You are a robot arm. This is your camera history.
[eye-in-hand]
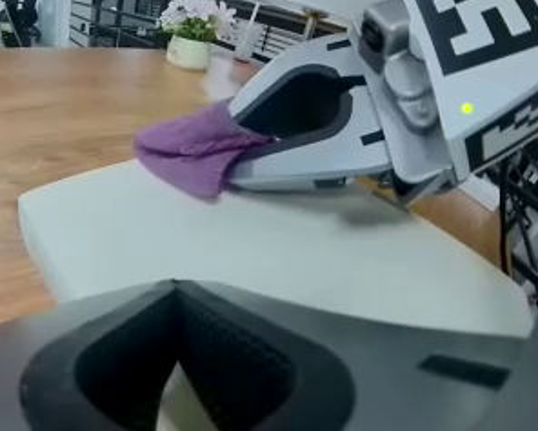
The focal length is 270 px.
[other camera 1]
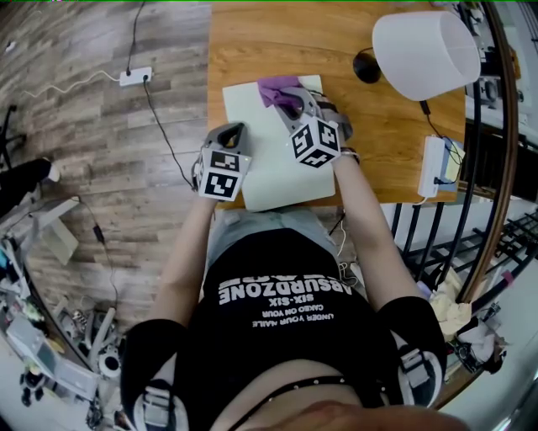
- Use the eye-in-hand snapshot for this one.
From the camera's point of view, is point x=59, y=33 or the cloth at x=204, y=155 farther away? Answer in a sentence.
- It's point x=59, y=33.
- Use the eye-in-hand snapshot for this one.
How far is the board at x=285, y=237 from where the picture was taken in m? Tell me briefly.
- 0.169 metres from the camera.
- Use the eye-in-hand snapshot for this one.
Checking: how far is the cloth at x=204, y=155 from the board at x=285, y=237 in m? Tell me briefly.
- Around 0.068 metres, point to point.
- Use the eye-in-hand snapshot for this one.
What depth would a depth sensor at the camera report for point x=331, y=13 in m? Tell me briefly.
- Maybe 0.276 metres.
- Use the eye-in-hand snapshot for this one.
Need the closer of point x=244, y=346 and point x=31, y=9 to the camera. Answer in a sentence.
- I'd say point x=244, y=346.
